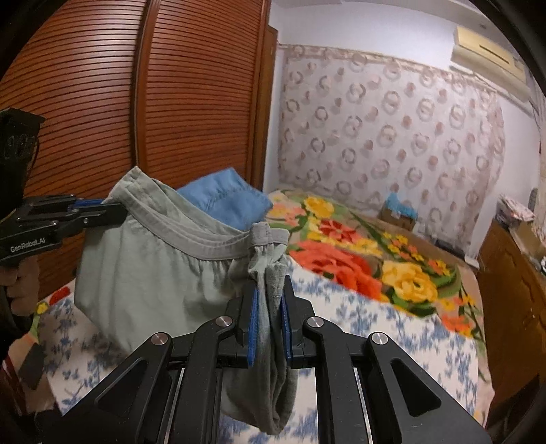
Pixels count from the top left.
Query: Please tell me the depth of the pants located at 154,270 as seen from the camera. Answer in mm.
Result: 151 mm
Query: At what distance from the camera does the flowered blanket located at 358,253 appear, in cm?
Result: 92.7 cm
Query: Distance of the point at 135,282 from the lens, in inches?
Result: 5.6 in
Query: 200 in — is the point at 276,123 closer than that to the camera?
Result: Yes
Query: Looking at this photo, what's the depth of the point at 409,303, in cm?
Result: 63.9 cm
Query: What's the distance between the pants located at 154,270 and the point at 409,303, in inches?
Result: 33.4 in
